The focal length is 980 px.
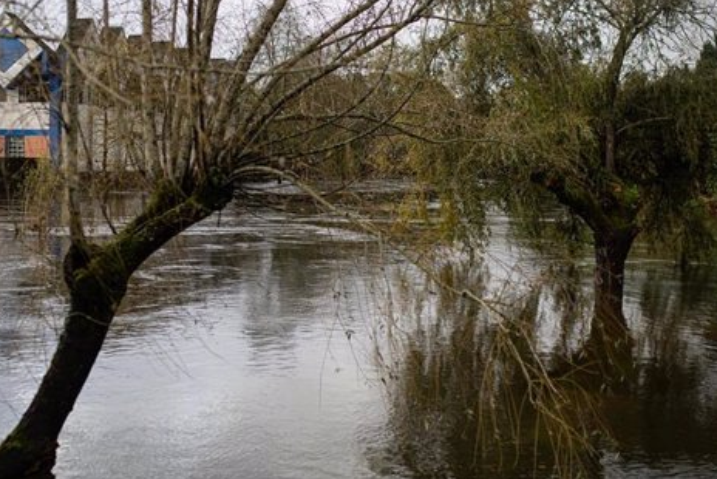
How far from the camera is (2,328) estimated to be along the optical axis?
44.0ft

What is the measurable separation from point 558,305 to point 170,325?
6093mm

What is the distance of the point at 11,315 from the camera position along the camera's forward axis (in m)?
14.3

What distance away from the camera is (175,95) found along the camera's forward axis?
6.06 m

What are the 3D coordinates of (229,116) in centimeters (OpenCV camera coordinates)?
(-90, -86, 678)

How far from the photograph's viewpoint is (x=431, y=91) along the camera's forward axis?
9.39m

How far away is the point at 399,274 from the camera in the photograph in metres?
6.67

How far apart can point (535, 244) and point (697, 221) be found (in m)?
5.60

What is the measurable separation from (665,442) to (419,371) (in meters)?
2.83

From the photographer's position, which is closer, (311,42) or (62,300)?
(311,42)

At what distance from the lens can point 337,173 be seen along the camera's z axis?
8175 millimetres

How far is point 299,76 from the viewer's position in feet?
24.3

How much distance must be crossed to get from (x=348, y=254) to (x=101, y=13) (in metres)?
14.0

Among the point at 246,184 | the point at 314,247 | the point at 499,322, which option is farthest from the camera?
the point at 314,247

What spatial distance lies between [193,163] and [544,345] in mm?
8258

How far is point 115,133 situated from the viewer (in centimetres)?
710

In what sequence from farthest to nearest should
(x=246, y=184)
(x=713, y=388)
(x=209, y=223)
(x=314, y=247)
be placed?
(x=209, y=223), (x=314, y=247), (x=713, y=388), (x=246, y=184)

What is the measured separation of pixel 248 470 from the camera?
8.50m

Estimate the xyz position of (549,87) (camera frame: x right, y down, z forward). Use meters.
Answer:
(2.73, -2.18, 14.15)

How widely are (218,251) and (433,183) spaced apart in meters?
10.0

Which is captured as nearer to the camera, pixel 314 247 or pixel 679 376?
pixel 679 376

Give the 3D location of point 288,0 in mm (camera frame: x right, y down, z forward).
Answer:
(-495, -1679, 6831)
